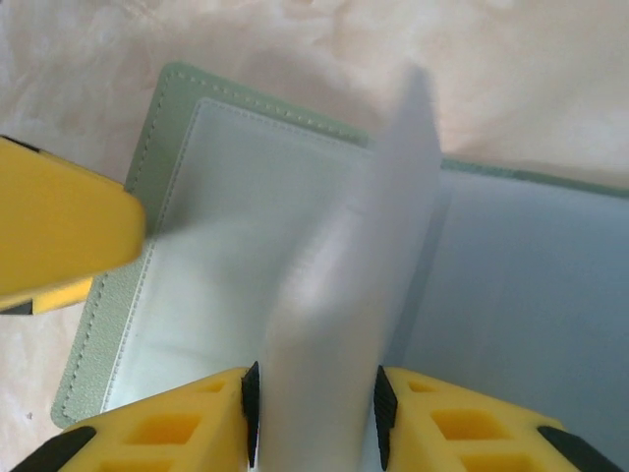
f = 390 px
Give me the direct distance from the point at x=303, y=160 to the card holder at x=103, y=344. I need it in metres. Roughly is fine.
0.09 metres
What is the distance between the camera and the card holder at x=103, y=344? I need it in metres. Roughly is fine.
0.13 metres
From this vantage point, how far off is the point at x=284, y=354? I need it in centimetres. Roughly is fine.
11 centimetres
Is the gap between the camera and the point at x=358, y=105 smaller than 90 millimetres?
no
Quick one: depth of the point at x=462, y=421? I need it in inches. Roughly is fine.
3 inches
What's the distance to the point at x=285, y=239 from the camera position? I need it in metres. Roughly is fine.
0.12 metres
